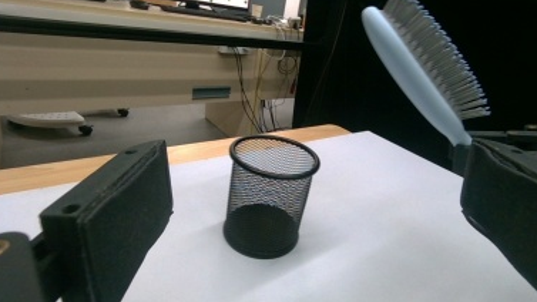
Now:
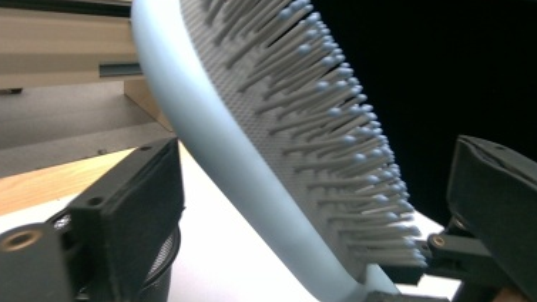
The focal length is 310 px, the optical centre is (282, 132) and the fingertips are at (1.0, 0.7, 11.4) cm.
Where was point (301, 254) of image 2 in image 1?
[433, 100]
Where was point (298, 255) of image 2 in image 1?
[431, 101]
